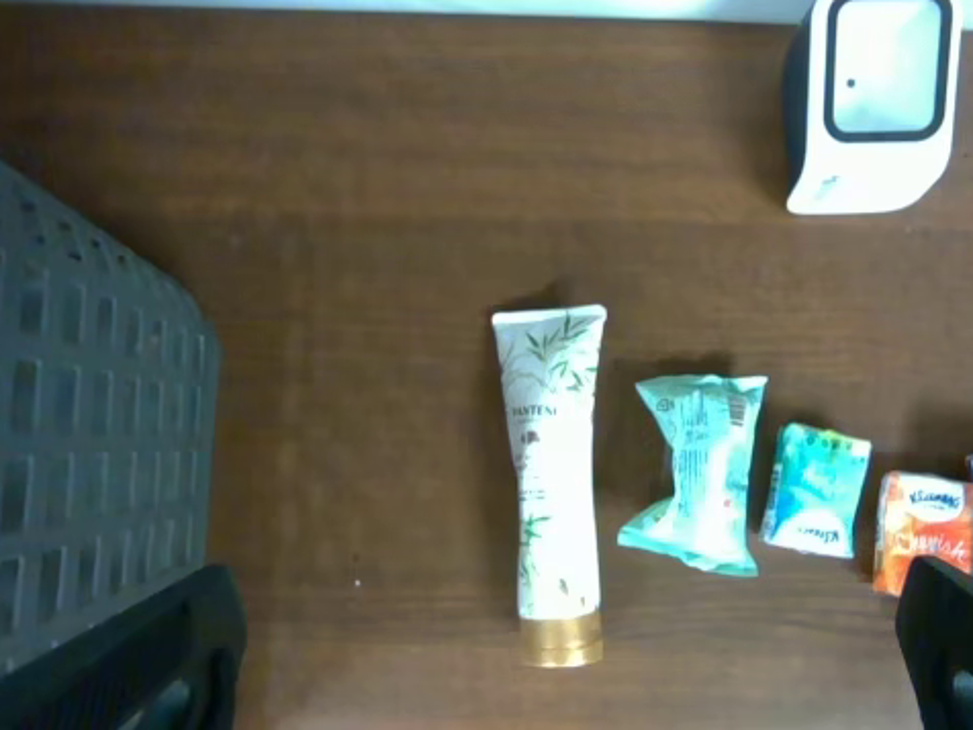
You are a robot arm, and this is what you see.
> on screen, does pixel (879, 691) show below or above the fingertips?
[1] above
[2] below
[2] below
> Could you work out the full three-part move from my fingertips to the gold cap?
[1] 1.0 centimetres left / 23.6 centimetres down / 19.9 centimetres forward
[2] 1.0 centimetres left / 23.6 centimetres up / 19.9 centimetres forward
[1] 1.0 centimetres left / 23.6 centimetres down / 19.9 centimetres forward
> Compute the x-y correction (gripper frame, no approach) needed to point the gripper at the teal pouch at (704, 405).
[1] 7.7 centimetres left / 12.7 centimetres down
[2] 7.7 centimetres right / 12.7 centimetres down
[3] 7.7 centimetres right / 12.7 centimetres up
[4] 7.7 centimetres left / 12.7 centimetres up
[2] 7.7 centimetres right / 12.7 centimetres down
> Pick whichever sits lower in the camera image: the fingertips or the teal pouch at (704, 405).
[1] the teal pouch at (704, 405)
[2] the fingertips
[2] the fingertips
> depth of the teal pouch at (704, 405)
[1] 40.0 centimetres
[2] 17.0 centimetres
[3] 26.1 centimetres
[1] 40.0 centimetres
